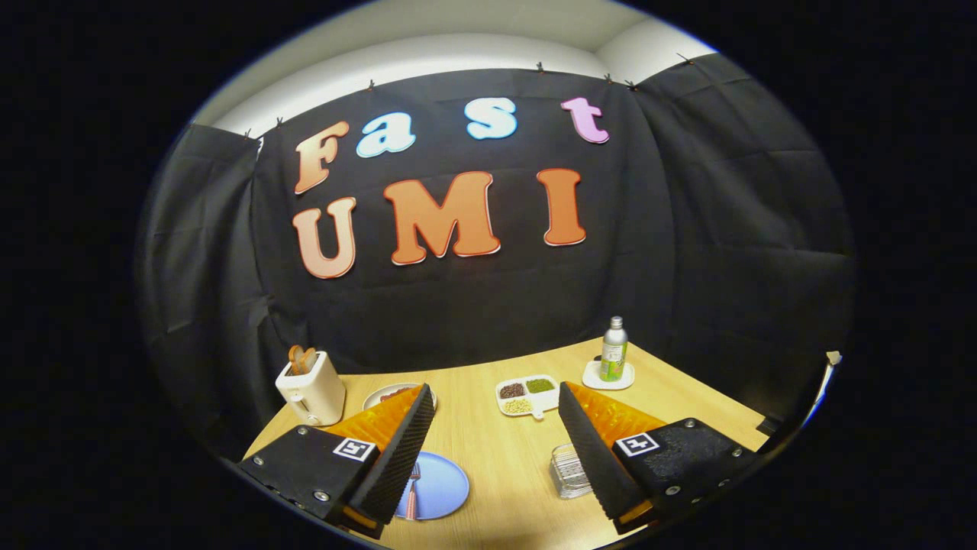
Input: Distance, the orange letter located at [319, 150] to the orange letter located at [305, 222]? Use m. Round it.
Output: around 0.36m
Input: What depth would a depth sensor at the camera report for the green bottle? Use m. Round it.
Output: around 0.51m
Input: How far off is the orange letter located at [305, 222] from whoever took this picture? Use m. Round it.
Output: around 0.74m
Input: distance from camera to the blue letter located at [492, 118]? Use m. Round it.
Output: around 0.73m
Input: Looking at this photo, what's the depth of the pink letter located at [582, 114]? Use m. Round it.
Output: around 0.76m
